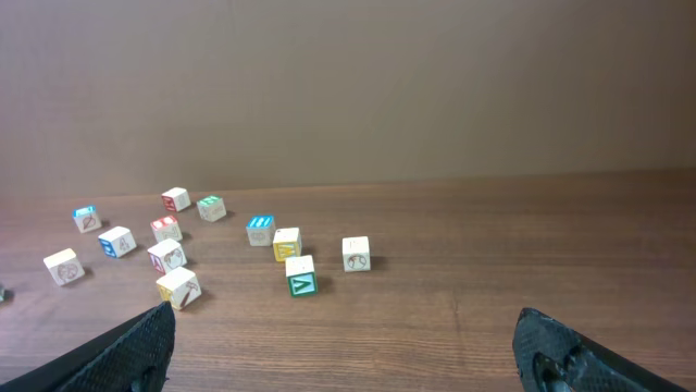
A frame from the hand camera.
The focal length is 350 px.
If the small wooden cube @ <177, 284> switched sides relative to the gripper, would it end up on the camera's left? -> no
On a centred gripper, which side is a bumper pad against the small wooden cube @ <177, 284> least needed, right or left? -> right
